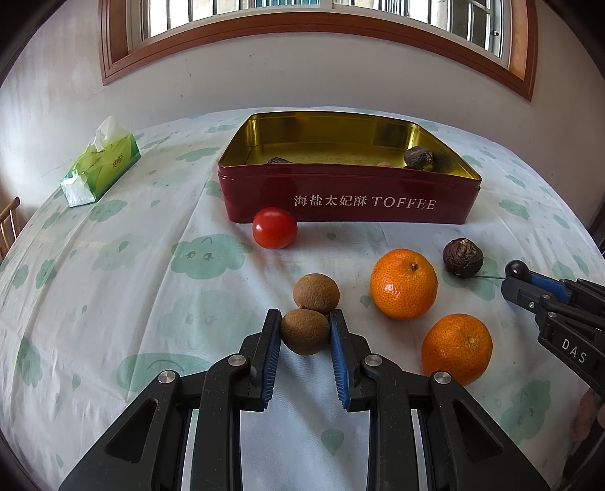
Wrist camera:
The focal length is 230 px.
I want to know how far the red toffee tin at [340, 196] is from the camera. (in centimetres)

Approx. 17.2 centimetres.

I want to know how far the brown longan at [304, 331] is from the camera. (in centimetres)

Approx. 10.5 centimetres.

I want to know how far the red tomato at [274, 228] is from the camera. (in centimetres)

Approx. 15.2 centimetres.

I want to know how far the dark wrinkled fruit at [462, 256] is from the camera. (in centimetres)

Approx. 14.3 centimetres.

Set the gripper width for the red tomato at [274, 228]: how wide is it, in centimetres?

Approx. 3.1 centimetres.

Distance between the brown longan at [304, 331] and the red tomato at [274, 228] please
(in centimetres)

Approx. 7.4 centimetres.

